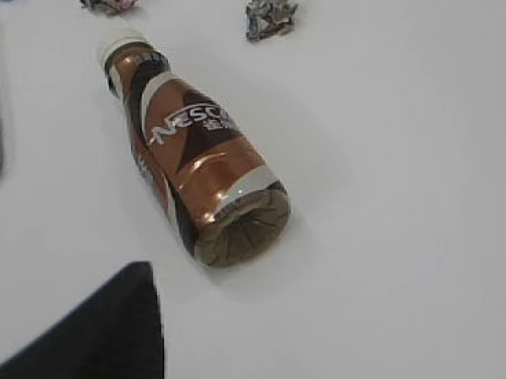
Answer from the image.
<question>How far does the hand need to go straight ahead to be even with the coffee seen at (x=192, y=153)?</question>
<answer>roughly 20.7 centimetres</answer>
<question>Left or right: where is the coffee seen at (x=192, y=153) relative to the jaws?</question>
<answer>left</answer>
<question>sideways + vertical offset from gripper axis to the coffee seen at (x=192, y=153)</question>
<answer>6.9 centimetres left / 7.5 centimetres down</answer>
